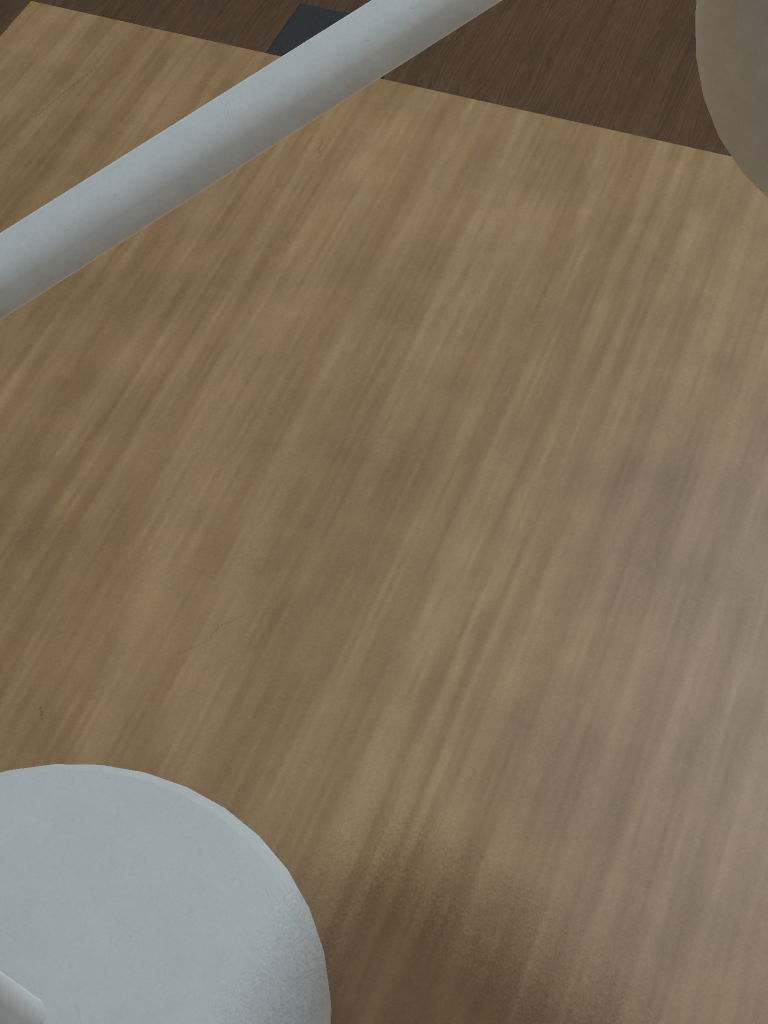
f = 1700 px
How far back from the lens is the spot at x=706, y=976?
about 484 mm
How far back from the lens is the spot at x=270, y=152?
about 721 mm
How far back from the lens is the spot at x=640, y=651?
about 556 mm
How far back from the lens is the spot at x=534, y=304?
about 660 mm
How far back from the lens is the spot at x=242, y=94?
about 287 mm
How far back from the lens is the spot at x=253, y=156?
about 291 mm
I need the actual distance from the spot at x=261, y=162 to the spot at x=253, y=156, not the on-screen one.
about 435 mm
Find the depth of the spot at x=261, y=162.
about 716 mm
